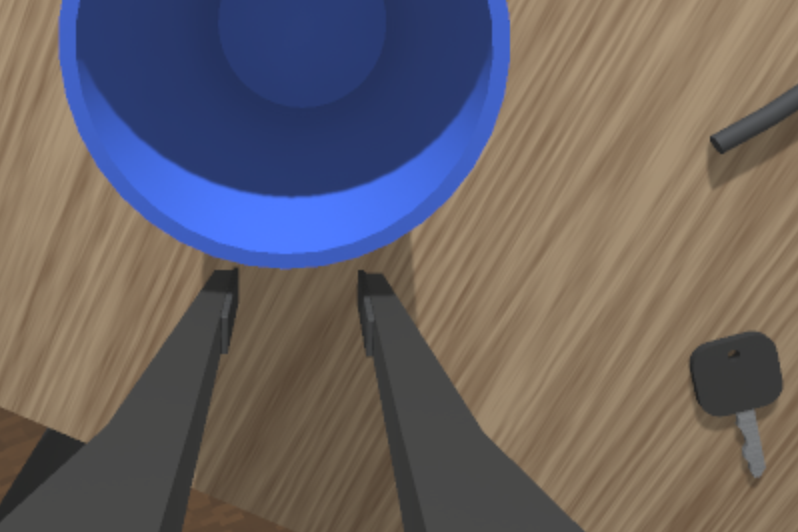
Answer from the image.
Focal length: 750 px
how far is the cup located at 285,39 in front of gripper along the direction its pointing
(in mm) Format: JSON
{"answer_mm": 73}

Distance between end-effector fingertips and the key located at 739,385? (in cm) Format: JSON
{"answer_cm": 17.3}

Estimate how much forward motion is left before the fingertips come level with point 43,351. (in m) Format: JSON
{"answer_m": 0.082}

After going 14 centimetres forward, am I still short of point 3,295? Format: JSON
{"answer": false}

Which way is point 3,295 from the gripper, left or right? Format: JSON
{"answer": "left"}

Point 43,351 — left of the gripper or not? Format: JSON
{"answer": true}

